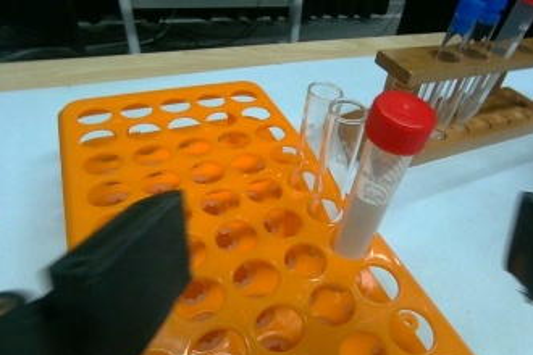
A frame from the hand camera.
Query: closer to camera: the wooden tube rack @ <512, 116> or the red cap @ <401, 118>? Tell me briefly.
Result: It's the red cap.
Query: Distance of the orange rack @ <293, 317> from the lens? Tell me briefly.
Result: The orange rack @ <293, 317> sits about 0.134 m away.
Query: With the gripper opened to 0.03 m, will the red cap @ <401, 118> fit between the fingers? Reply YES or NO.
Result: YES
